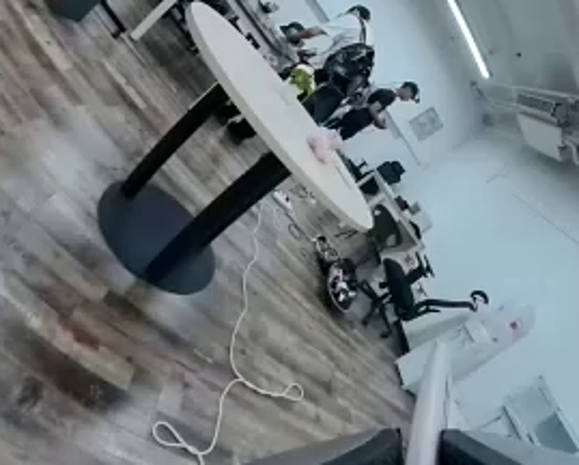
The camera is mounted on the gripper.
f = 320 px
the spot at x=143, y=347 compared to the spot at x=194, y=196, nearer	The spot at x=143, y=347
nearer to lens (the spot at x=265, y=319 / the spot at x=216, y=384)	The spot at x=216, y=384
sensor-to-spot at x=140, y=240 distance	4.7 ft
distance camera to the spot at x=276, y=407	4.5 ft
